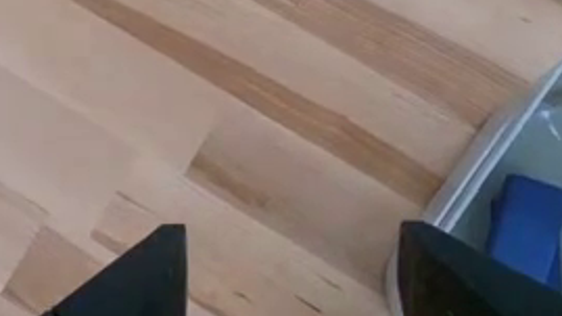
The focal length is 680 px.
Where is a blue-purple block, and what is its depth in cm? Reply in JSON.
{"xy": [531, 204], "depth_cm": 28.4}
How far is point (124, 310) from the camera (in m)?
0.075
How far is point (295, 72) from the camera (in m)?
0.323
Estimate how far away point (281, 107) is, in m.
0.321
